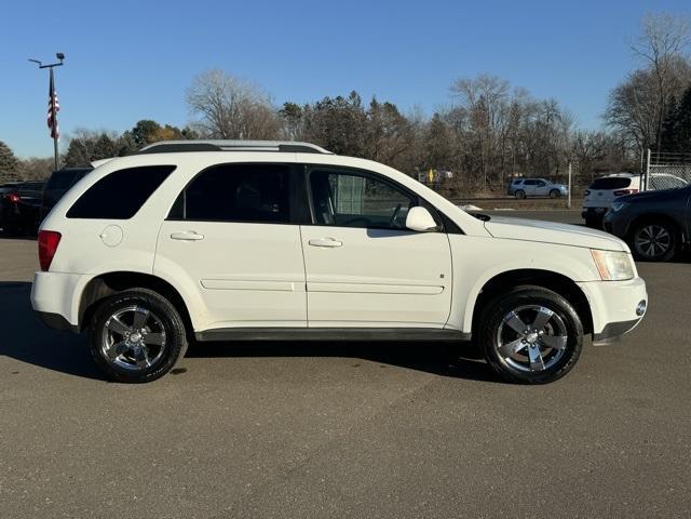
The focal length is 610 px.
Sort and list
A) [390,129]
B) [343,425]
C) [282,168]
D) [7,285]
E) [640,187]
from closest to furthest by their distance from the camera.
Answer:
1. [343,425]
2. [282,168]
3. [7,285]
4. [640,187]
5. [390,129]

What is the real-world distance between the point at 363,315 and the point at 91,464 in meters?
2.14

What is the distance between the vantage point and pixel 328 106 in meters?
48.4

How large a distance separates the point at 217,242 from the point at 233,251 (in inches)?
5.5

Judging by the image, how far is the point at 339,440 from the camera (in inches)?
149

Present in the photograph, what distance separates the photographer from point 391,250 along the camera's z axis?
15.1 feet

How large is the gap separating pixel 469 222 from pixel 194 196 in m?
2.14

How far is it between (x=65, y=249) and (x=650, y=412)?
4432 millimetres

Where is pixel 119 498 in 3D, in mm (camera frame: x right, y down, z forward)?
(-1161, 1228, 3129)

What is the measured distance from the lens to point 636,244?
11.0m

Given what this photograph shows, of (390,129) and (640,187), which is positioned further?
(390,129)

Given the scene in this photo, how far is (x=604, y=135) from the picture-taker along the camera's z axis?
2896 inches

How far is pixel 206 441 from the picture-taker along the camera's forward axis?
3.79m

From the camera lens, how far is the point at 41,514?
2990mm

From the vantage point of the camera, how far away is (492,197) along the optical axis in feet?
161

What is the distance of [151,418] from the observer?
4141 millimetres

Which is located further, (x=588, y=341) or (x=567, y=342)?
(x=588, y=341)

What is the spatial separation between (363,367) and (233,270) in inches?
55.5

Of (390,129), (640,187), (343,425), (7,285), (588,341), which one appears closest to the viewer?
(343,425)

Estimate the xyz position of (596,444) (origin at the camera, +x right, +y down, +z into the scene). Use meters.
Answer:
(1.52, 1.12, 3.69)

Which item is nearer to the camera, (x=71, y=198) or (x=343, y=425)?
(x=343, y=425)

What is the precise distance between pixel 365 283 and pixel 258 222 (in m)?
0.95

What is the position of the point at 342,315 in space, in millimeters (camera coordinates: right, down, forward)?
(-21, 431, 4727)
